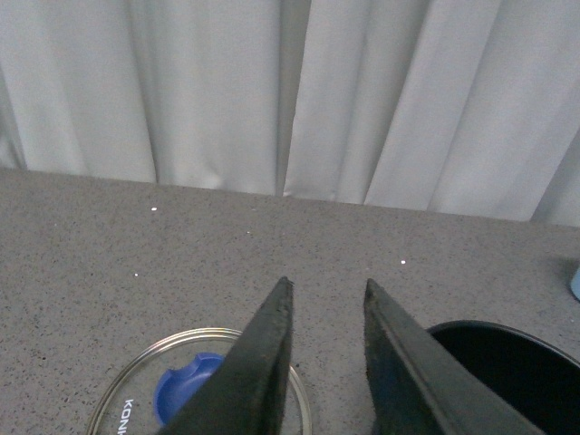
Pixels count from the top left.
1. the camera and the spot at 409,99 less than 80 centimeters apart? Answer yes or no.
yes
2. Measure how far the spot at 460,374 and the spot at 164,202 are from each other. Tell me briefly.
It's about 49.8 centimeters.
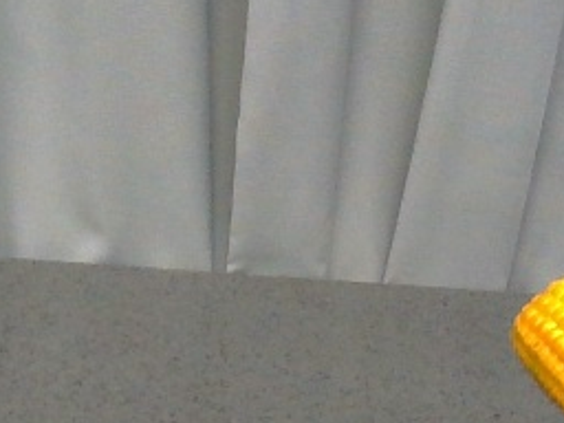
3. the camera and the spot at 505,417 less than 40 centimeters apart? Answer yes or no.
no
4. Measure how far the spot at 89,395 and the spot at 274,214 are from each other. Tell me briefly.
It's about 20.7 centimeters.
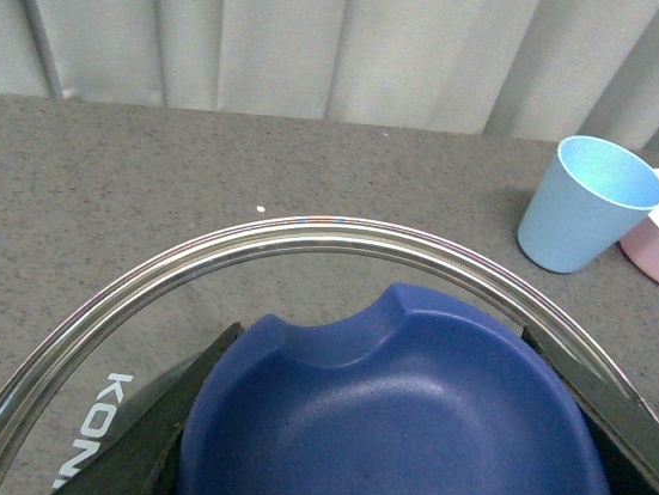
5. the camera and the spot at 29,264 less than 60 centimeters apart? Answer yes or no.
yes
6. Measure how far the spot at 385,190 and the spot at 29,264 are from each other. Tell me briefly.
It's about 26.0 centimeters.
